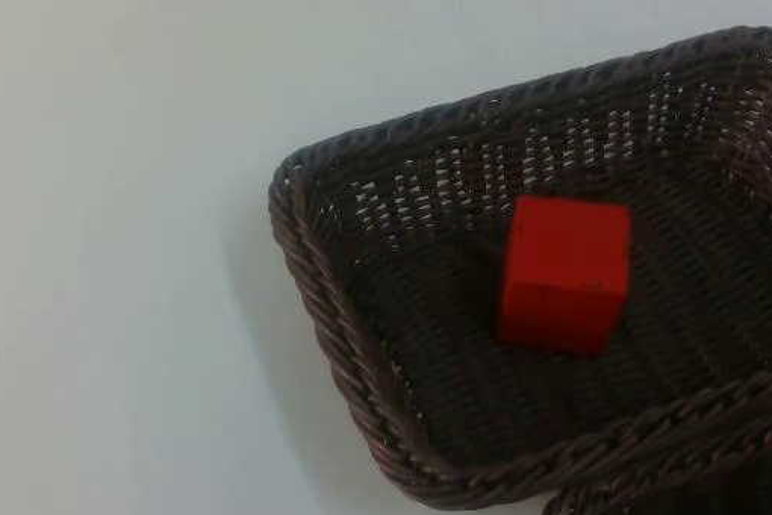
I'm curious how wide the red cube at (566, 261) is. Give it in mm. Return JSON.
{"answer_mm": 52}
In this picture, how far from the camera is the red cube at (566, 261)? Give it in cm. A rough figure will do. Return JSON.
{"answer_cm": 40}
